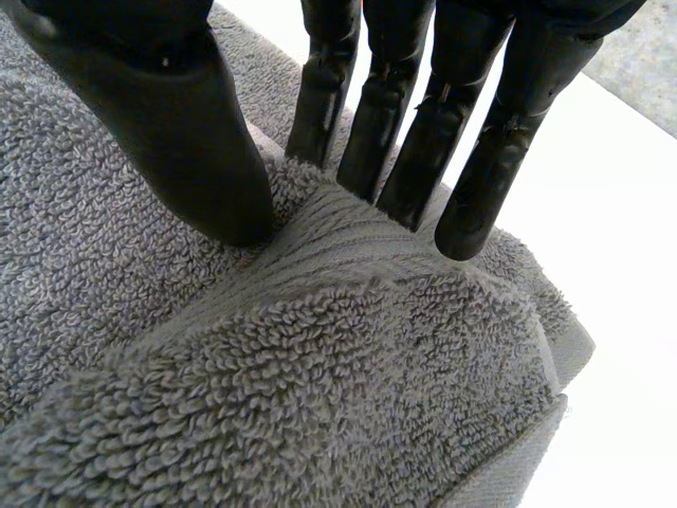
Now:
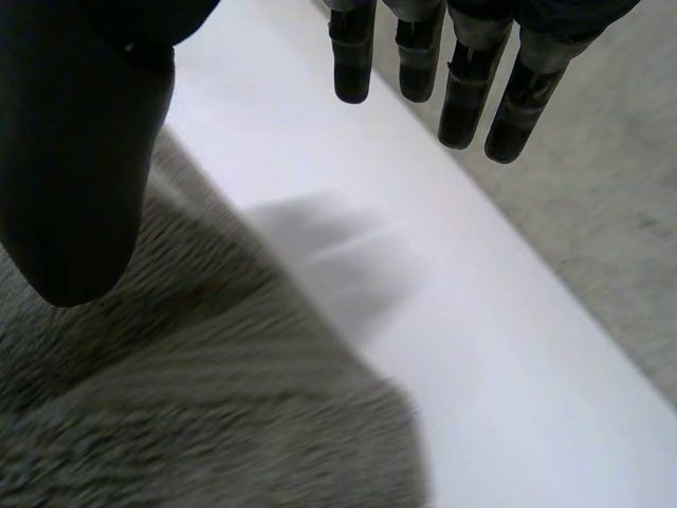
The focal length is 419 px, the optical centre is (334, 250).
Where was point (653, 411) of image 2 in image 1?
out of view
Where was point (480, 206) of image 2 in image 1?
[585, 89]
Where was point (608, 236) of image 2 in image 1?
out of view
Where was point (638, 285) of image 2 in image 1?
out of view
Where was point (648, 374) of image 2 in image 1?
out of view
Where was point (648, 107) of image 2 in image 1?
out of view
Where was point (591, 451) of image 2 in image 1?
out of view
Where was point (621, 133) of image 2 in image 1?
out of view
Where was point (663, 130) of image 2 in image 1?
out of view
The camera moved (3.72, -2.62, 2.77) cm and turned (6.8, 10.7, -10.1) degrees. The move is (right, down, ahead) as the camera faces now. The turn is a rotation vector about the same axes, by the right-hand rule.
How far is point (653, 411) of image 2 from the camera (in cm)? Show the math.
Same point in image 1: out of view, so can't triangulate
Depth by eye ~ 41.1 cm
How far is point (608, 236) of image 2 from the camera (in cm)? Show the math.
Same point in image 1: out of view, so can't triangulate
Depth by eye ~ 45.5 cm
